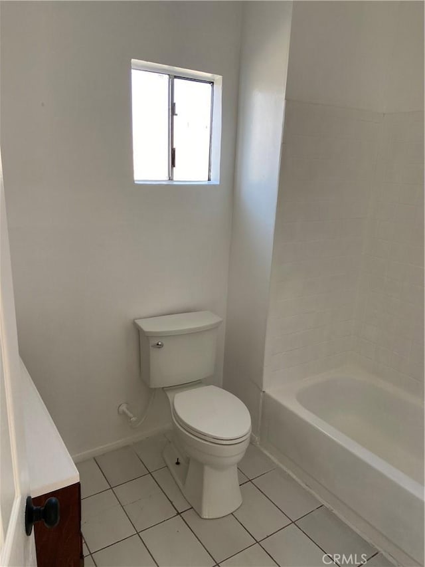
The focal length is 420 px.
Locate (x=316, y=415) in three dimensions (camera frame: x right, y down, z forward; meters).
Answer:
(0.57, 0.72, 2.27)

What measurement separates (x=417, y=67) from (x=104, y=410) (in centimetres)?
234

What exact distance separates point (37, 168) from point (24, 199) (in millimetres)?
143

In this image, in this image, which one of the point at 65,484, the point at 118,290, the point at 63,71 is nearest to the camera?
the point at 65,484

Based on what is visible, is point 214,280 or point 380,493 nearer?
point 380,493

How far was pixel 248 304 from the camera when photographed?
2.33 meters

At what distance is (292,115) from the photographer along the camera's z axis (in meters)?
1.96

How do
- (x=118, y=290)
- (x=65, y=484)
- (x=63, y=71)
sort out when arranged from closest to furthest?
1. (x=65, y=484)
2. (x=63, y=71)
3. (x=118, y=290)

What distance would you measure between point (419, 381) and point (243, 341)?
96cm

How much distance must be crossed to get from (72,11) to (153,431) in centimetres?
211

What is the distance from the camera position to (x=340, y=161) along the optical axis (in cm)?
216

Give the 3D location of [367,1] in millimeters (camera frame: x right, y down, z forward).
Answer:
(730, -1326, 1967)

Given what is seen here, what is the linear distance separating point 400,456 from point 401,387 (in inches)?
14.0

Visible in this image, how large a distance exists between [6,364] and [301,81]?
180 cm

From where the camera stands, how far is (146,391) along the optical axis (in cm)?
234

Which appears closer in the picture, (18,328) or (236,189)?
(18,328)

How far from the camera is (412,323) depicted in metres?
2.22

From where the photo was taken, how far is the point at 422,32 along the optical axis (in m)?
1.97

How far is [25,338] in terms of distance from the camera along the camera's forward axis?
190 cm

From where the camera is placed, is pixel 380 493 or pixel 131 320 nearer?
pixel 380 493

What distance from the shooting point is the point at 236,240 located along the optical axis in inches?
92.9

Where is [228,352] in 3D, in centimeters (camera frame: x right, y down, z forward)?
(10, 42, 255)

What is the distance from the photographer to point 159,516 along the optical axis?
189cm
